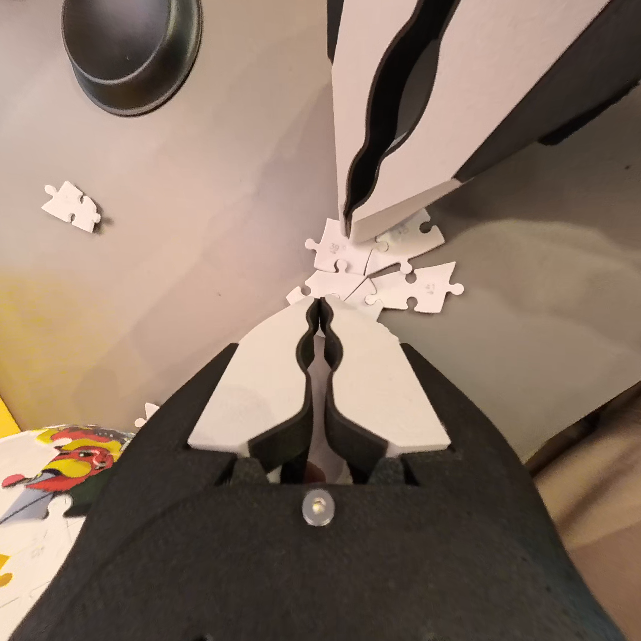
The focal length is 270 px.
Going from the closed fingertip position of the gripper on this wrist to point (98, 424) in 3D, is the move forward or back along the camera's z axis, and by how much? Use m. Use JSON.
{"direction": "forward", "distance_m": 0.039}

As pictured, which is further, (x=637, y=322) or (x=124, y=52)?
(x=124, y=52)

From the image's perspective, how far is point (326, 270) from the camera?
14.6 cm

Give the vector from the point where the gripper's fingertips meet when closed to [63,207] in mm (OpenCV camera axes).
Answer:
(-167, -63, 32)

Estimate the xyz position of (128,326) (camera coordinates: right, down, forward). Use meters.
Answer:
(-0.124, 0.004, 0.173)

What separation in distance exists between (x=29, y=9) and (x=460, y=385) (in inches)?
13.84

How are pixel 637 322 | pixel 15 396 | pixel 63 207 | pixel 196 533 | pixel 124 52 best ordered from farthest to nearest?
pixel 15 396, pixel 63 207, pixel 124 52, pixel 637 322, pixel 196 533

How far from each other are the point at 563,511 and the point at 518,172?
17.7 centimetres

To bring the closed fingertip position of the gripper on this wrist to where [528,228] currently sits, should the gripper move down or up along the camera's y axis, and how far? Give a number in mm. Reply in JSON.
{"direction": "up", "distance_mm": 33}

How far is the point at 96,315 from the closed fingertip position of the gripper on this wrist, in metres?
0.152

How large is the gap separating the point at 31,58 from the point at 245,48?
0.498 ft

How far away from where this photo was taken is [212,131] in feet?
0.508

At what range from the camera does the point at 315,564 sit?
0.042 m

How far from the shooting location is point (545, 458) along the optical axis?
163mm

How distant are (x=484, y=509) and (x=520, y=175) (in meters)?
0.142

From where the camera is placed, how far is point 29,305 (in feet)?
0.616

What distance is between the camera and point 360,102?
0.087m

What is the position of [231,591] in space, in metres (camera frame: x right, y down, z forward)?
(-0.013, 0.040, 0.040)

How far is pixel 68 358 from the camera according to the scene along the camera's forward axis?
0.603 feet

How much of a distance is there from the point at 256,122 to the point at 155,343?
14.4cm

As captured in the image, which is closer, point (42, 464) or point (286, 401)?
point (286, 401)

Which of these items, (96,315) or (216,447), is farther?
(96,315)

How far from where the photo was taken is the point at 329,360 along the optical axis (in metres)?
0.106

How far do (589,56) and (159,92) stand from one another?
0.196 m

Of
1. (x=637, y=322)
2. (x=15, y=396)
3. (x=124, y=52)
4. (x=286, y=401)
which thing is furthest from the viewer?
(x=15, y=396)

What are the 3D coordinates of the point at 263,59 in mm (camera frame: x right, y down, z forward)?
(-31, -142, 147)

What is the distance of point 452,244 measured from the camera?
133 millimetres
